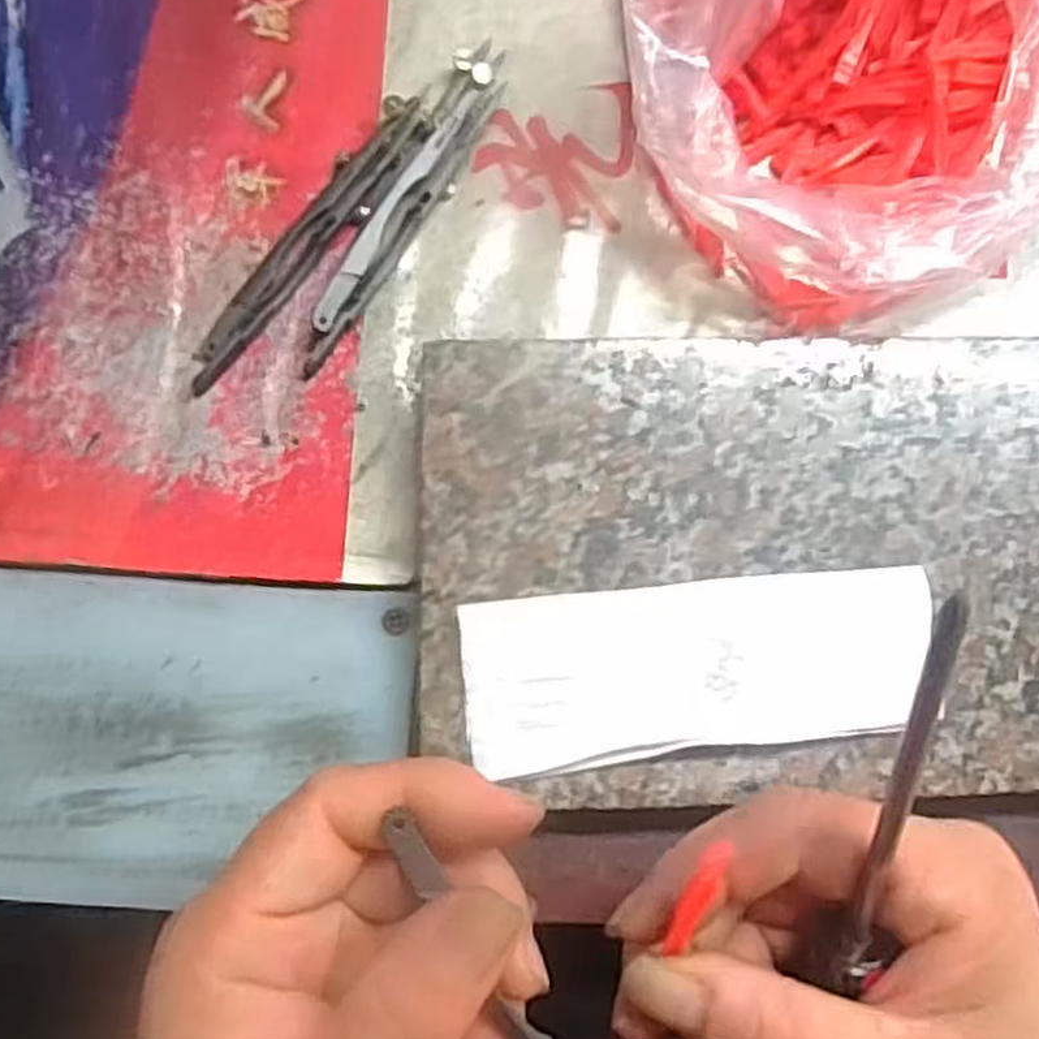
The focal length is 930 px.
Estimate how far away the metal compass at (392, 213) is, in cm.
28.9
